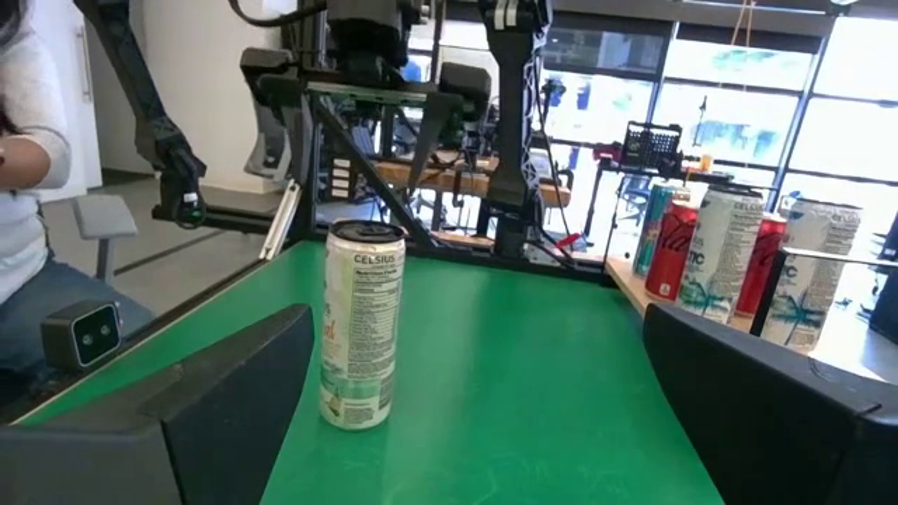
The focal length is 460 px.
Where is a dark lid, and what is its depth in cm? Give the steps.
Position in the image: (369, 232)
Endpoints: (331, 232), (403, 232)
Span in pixels = 403 - 331 = 72 px
Physical span: about 5.2 cm
Distance = focal length * physical span / span in pixels = 460 * 5.2 / 72 = 33.2 cm
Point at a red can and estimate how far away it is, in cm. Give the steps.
Position in the image: (772, 232)
Endpoints: (744, 314), (777, 216)
Span in pixels = sqrt((777 - 744)^2 + (314 - 216)^2) = 103 px
Physical span: about 12.5 cm
Distance = focal length * physical span / span in pixels = 460 * 12.5 / 103 = 55.8 cm
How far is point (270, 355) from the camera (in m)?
0.08
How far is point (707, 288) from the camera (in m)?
0.49
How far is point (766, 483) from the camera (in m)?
0.07
